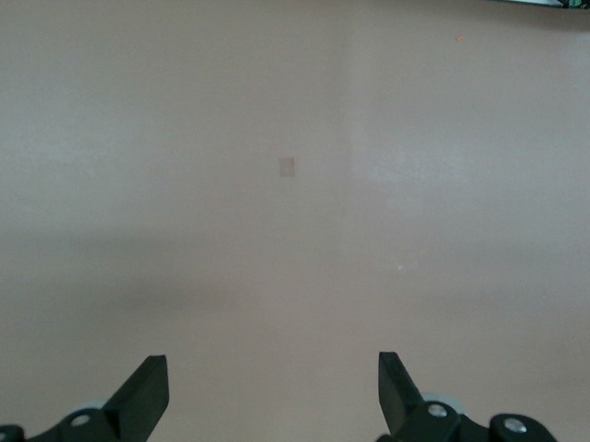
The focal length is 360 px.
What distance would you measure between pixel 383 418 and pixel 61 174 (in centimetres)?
65.3

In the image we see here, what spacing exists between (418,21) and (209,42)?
0.323m

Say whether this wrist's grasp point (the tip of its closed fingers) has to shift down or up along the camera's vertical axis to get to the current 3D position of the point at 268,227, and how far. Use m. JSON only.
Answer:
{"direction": "up", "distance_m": 0.058}

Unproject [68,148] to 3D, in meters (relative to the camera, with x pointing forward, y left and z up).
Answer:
(0.533, 0.345, 0.115)

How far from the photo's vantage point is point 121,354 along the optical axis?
1.865 ft

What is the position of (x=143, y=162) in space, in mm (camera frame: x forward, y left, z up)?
(542, 235, 95)

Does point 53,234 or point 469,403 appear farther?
point 469,403

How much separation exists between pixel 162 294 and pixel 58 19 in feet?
1.415

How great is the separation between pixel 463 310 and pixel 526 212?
0.196m

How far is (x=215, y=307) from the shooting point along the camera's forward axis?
0.571m

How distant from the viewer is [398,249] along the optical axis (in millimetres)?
582

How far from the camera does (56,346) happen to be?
56.0 cm

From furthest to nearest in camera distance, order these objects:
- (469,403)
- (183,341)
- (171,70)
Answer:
(469,403) > (183,341) > (171,70)

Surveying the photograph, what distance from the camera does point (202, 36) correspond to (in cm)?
53.0

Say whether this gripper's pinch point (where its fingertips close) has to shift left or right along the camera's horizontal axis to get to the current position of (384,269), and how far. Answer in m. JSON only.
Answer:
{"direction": "right", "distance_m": 0.152}

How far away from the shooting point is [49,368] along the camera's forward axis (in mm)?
563

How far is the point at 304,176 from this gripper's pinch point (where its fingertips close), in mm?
420

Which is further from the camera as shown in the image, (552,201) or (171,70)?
(552,201)

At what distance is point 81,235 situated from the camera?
0.546m

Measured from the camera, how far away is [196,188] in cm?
55.1

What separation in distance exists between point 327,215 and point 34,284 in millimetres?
468

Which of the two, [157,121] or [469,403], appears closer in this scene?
[157,121]

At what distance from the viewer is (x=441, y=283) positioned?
23.33 inches

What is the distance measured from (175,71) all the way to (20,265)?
15.00 inches

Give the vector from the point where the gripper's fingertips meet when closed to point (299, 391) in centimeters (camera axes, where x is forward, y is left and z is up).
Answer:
(43.0, -1.3, -21.7)

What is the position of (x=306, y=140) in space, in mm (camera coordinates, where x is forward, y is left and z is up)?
(555, -13, 132)

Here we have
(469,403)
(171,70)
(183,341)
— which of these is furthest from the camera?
(469,403)
